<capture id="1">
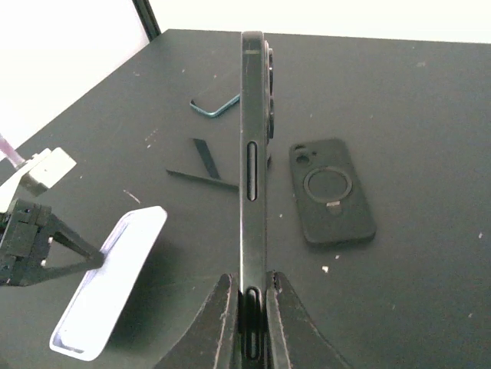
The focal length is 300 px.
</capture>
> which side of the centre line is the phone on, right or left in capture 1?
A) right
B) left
A)
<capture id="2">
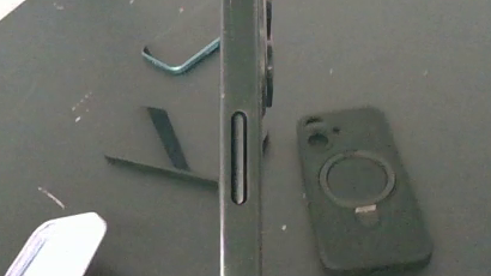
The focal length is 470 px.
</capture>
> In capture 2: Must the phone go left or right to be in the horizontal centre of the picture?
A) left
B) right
A)
